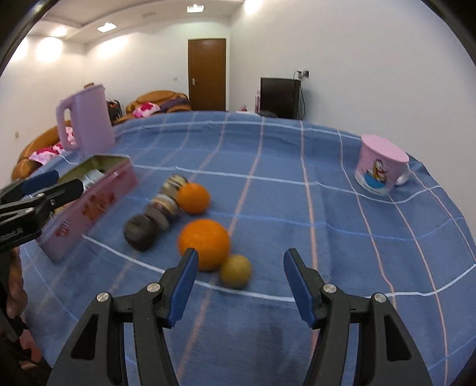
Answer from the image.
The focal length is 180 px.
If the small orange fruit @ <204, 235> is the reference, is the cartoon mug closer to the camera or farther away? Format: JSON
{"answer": "farther"}
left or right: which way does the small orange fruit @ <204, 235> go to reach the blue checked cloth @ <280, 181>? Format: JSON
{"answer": "right"}
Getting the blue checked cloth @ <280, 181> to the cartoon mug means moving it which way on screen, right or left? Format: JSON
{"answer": "right"}
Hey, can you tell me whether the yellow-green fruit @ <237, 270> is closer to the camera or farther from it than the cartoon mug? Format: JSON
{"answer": "closer"}
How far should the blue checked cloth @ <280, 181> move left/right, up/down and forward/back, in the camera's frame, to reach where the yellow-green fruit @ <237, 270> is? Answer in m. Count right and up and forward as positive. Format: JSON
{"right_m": -0.064, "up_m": -0.086, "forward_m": -0.140}
